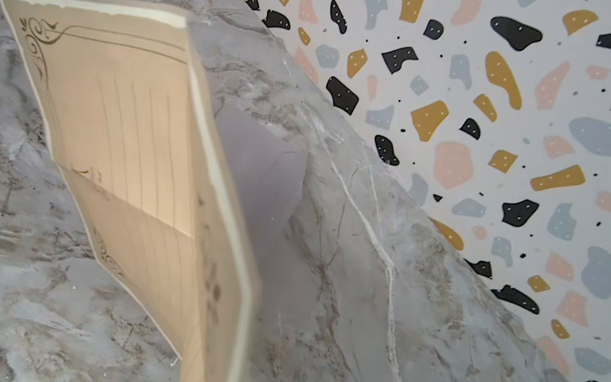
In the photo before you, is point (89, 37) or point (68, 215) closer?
point (89, 37)

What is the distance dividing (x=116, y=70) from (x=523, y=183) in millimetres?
522

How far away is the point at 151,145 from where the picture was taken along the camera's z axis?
0.183 meters

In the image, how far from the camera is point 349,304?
1.611ft

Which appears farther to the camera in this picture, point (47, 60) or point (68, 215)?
point (68, 215)

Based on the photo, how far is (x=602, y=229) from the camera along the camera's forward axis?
55.0cm

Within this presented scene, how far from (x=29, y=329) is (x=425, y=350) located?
1.370 feet

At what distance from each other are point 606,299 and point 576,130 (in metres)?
0.194

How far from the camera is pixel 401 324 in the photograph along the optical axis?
0.516 metres

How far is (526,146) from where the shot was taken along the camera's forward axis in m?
0.560

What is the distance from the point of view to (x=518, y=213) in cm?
59.4

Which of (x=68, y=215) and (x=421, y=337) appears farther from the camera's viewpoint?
(x=421, y=337)

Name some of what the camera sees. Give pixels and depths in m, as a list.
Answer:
- lavender-grey envelope (263, 173): 0.521 m

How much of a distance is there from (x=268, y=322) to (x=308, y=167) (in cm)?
20.7

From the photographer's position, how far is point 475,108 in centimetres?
57.6

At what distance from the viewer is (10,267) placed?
32.2 centimetres

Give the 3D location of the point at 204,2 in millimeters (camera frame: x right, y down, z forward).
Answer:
(-152, -259, 624)

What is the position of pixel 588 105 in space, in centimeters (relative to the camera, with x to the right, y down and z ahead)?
(27.7, -7.9, 51.4)
